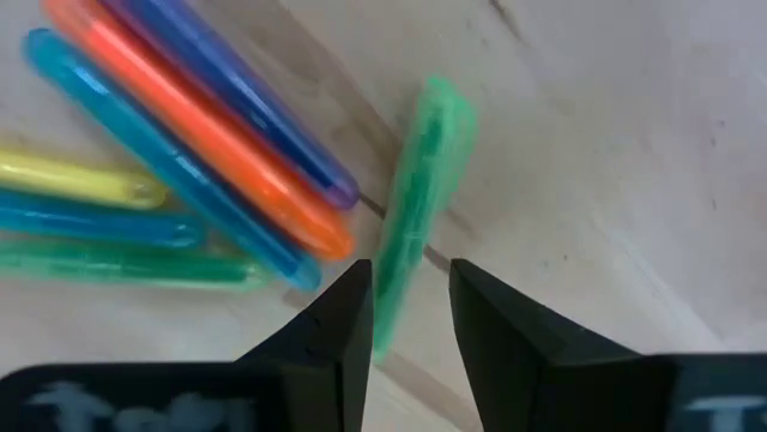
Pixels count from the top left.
Split the photo with one vertical cut so the green marker at pixel (438, 149) and the orange marker at pixel (235, 150) land in different parts: is the green marker at pixel (438, 149) in the right or left part?
=> Right.
Splitting the picture with one vertical line so the green marker at pixel (438, 149) and the orange marker at pixel (235, 150) land on different sides, which side gets the orange marker at pixel (235, 150): left or right?
=> Left.
